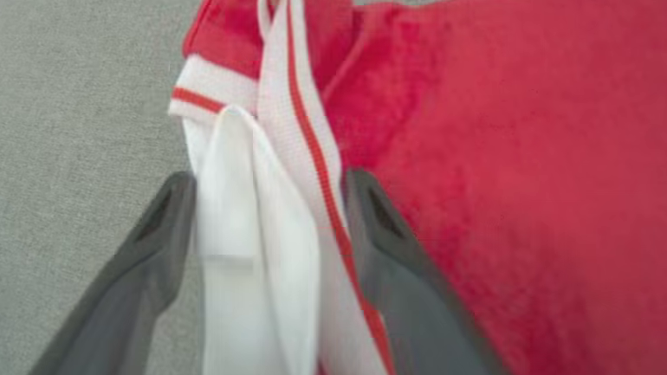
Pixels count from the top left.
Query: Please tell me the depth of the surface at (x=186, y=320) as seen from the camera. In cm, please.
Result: ~16.9 cm
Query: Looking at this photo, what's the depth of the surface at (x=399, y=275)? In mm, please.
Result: ~85 mm
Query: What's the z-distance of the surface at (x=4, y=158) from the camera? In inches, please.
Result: ~9.4 in
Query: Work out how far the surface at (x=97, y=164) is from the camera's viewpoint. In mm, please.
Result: ~206 mm
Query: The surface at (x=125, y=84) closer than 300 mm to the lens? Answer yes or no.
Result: Yes
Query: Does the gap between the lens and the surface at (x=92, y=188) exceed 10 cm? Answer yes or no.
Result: Yes
